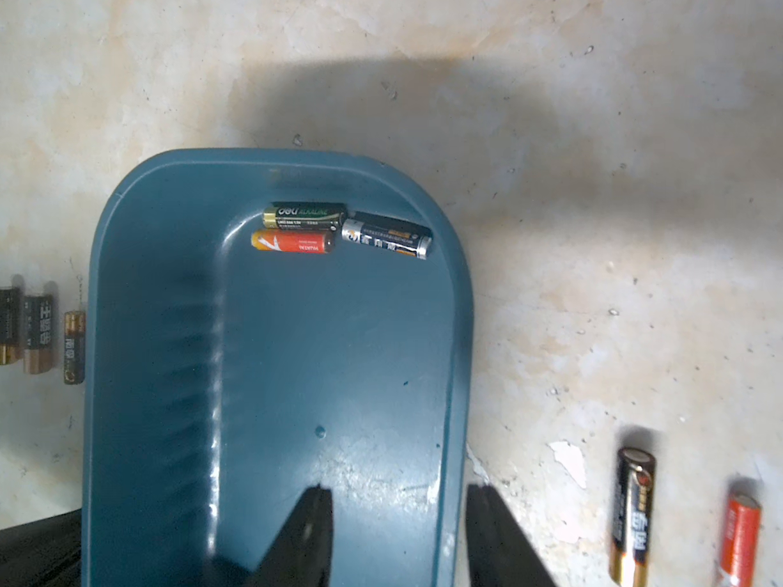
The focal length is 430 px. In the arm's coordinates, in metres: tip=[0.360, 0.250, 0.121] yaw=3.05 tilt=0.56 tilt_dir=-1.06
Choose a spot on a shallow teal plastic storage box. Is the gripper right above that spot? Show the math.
Shallow teal plastic storage box: pixel (279, 372)
Where the gripper would land: (446, 434)
Offset right in the image ≈ -0.099 m
Offset up in the image ≈ -0.001 m
Image right, in the arm's axes = (cos(yaw), sin(yaw)) = (cos(3.05), sin(3.05)) = (-0.996, 0.091)
Image up, in the arm's axes = (-sin(yaw), cos(yaw)) = (-0.091, -0.996)
Move = offset right × image right + offset up × image up = -0.099 × (-0.996, 0.091) + (-0.001) × (-0.091, -0.996) = (0.099, -0.008) m
New position = tip + move = (0.360, 0.250) + (0.099, -0.008) = (0.459, 0.242) m
Distance to move = √(0.099² + (-0.008)²) = 0.099 m
Lined up (within 0.02 m)? 0.099 ≥ 0.02, so no
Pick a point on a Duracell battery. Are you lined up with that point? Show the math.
Duracell battery: pixel (6, 297)
Where the gripper would land: (446, 434)
Offset right in the image ≈ -0.309 m
Offset up in the image ≈ 0.031 m
Image right, in the arm's axes = (cos(yaw), sin(yaw)) = (cos(3.05), sin(3.05)) = (-0.996, 0.091)
Image up, in the arm's axes = (-sin(yaw), cos(yaw)) = (-0.091, -0.996)
Move = offset right × image right + offset up × image up = -0.309 × (-0.996, 0.091) + 0.031 × (-0.091, -0.996) = (0.305, -0.059) m
New position = tip + move = (0.360, 0.250) + (0.305, -0.059) = (0.665, 0.191) m
Distance to move = √(0.305² + (-0.059)²) = 0.311 m
Lined up (within 0.02 m)? 0.311 ≥ 0.02, so no
